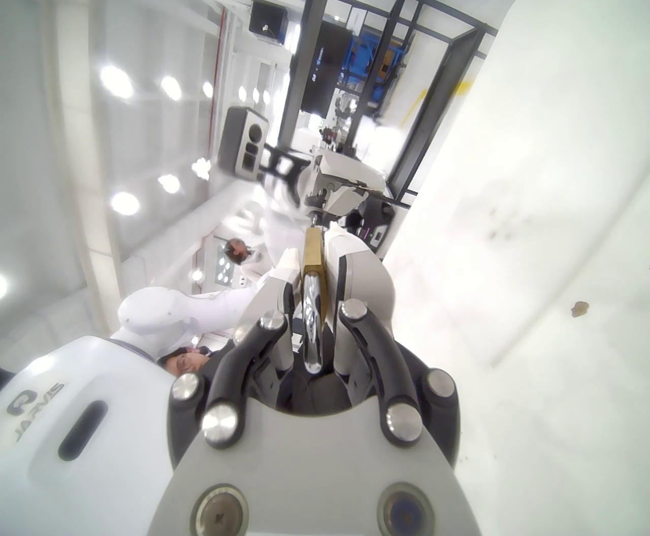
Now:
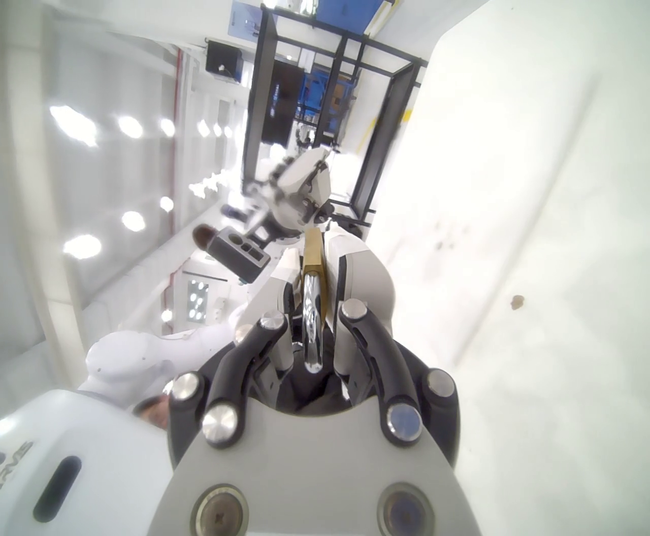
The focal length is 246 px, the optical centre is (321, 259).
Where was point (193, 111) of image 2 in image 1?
[233, 74]
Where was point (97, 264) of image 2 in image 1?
[136, 221]
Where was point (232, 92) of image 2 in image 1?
[274, 54]
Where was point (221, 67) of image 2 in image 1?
[265, 27]
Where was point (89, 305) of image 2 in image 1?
[127, 259]
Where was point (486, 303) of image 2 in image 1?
[542, 305]
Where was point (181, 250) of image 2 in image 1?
[214, 216]
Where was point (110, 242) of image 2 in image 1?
[148, 201]
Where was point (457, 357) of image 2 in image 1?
[496, 358]
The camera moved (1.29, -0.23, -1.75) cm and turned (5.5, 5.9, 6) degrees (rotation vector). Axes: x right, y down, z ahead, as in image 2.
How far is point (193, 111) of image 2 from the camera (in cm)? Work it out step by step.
Same point in image 1: (233, 74)
Lens distortion: too large to triangulate
Depth ≈ 435.9 cm
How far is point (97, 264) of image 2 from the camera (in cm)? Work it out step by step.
Same point in image 1: (136, 221)
Lens distortion: too large to triangulate
Depth ≈ 345.2 cm
